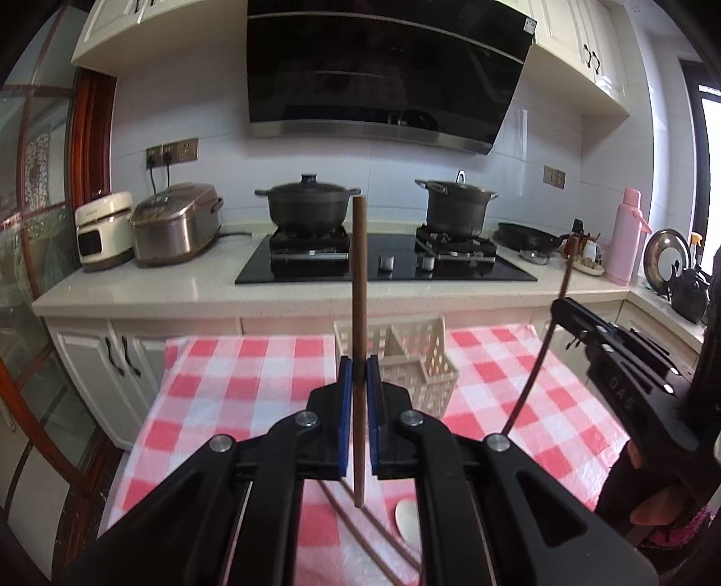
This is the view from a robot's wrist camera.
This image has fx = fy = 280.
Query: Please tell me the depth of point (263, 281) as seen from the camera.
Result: Estimated at 579mm.
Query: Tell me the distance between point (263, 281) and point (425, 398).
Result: Just about 417mm.
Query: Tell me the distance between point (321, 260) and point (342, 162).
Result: Best guess: 488mm.
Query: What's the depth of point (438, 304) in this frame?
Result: 573mm or so.
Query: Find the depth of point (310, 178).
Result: Depth: 716mm.
